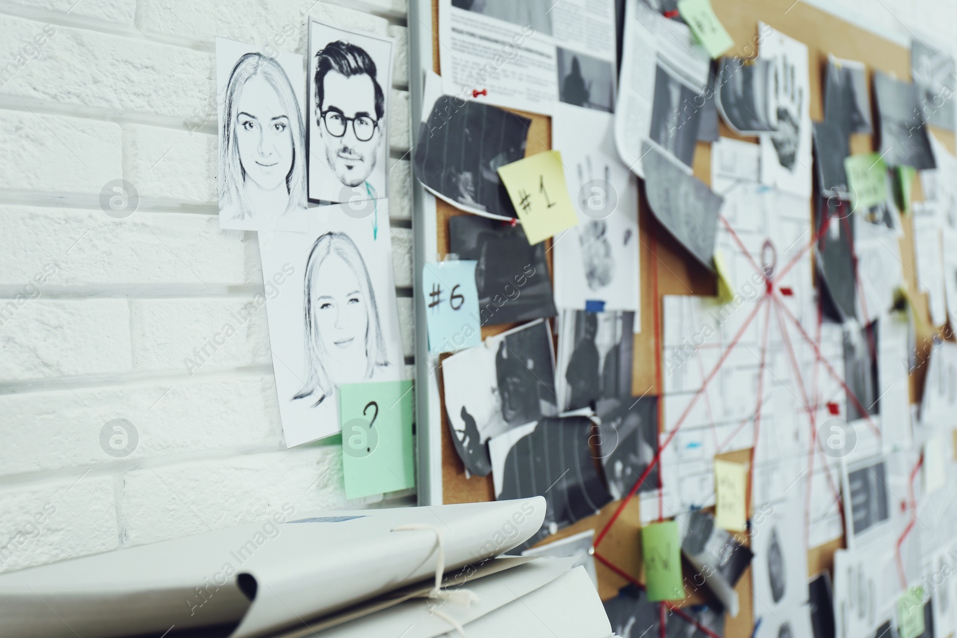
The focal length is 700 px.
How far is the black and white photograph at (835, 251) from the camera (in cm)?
122.6
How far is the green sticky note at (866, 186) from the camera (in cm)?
130.5
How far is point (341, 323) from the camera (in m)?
0.653
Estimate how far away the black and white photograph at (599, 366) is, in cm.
85.5
